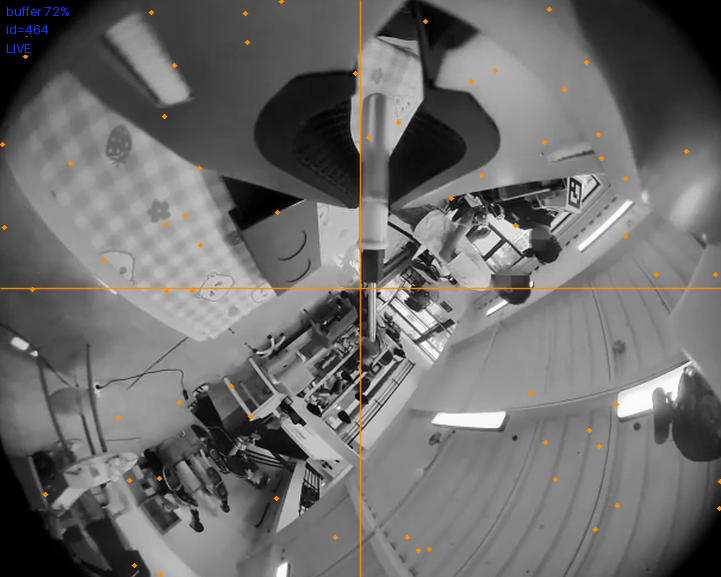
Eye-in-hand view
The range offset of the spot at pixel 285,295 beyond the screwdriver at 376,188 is 1.98 meters.
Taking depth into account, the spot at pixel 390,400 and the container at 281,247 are 8.09 meters apart.
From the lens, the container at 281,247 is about 0.35 meters away.
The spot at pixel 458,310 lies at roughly 5.62 meters from the camera.
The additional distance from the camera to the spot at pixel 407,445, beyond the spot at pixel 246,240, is 2.11 meters.
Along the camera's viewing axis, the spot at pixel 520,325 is 2.45 meters out.
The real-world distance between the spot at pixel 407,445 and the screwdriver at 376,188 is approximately 3.60 meters.
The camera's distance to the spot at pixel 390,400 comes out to 6.74 meters.
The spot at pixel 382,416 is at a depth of 6.62 meters.
